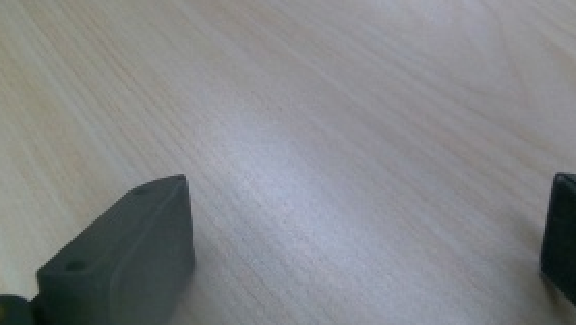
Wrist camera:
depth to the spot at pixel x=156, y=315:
7.5cm
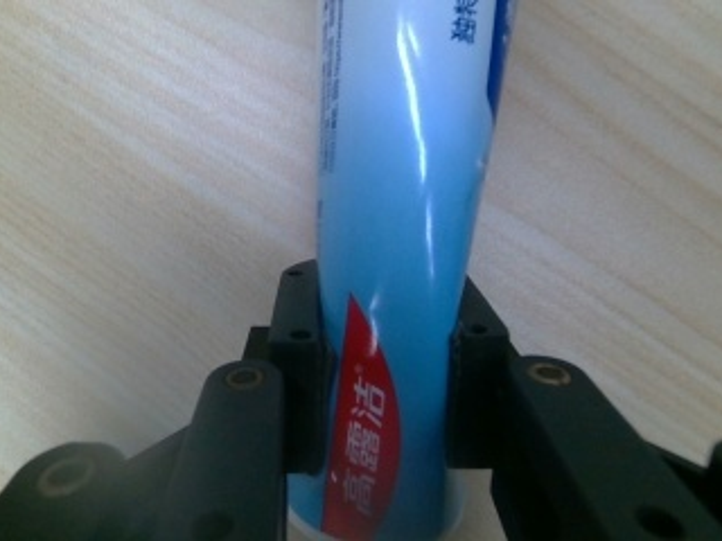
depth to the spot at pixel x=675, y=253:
11.9cm
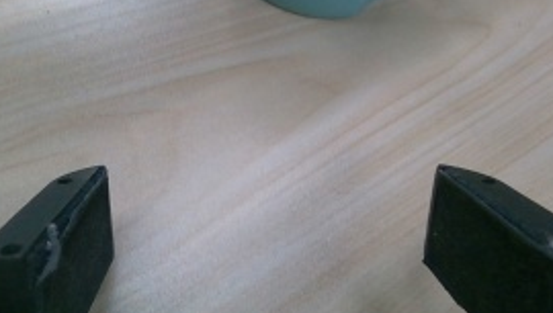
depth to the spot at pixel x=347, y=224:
12.7cm
